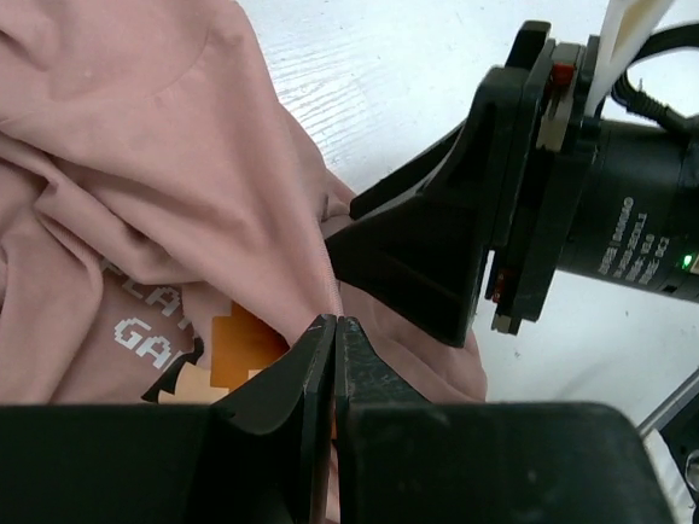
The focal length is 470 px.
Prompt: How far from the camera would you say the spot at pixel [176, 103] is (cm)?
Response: 21.2 centimetres

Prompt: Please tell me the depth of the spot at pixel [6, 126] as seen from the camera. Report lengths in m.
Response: 0.186 metres

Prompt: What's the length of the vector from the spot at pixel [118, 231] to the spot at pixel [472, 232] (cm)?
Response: 14.4 centimetres

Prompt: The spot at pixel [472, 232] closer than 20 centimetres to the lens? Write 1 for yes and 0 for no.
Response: 1

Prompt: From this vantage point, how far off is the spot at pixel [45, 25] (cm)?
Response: 20.4 centimetres

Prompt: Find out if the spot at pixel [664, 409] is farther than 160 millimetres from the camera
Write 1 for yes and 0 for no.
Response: 1

